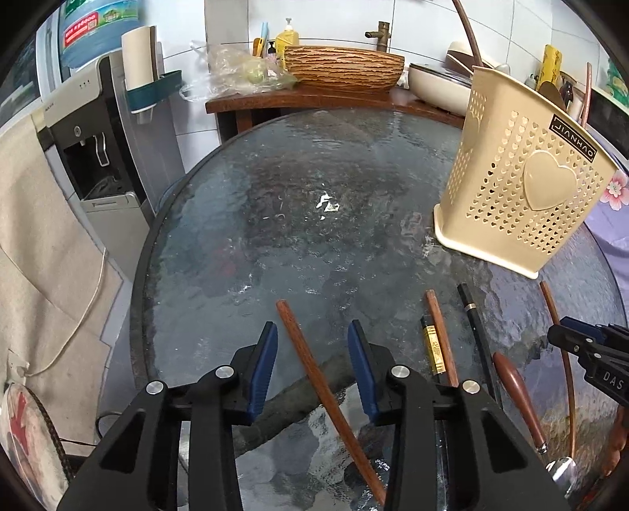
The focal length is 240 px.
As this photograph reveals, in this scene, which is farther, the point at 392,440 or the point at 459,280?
the point at 459,280

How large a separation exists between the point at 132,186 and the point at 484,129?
0.747m

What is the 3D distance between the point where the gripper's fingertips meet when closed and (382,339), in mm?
48

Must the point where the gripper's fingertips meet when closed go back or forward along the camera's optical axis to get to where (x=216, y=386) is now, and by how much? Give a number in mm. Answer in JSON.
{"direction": "back", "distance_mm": 63}

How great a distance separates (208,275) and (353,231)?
12.4 centimetres

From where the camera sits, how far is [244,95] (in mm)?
543

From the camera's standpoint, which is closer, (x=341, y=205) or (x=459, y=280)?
(x=459, y=280)

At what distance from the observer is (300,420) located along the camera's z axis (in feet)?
0.374

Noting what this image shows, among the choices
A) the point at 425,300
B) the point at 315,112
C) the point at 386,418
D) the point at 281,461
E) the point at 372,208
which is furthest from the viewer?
the point at 315,112

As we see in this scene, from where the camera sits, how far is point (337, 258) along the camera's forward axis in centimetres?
18.5

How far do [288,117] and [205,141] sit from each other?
45.5 cm

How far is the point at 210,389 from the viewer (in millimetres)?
66

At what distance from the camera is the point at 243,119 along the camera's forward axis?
1.959 feet

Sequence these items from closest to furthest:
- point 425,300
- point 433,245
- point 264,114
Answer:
point 425,300 < point 433,245 < point 264,114

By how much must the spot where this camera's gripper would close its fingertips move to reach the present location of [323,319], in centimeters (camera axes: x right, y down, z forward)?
(0.6, 0.1, 2.3)

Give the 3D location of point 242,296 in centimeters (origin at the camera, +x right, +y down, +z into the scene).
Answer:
(-5.0, 2.3, 16.2)

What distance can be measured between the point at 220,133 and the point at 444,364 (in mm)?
833

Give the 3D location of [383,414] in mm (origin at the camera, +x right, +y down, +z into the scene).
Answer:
(22, 46, 62)

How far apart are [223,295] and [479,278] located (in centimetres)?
20.9

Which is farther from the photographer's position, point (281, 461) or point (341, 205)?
point (341, 205)

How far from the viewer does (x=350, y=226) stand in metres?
0.208

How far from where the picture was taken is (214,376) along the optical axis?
72 mm

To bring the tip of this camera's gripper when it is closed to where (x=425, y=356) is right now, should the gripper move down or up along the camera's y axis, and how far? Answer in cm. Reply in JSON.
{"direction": "down", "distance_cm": 2.5}

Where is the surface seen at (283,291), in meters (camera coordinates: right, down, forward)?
(-0.021, 0.019, 0.166)

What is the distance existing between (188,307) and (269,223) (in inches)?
3.96

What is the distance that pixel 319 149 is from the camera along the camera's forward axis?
1.001 feet

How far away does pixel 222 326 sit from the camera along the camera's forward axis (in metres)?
0.148
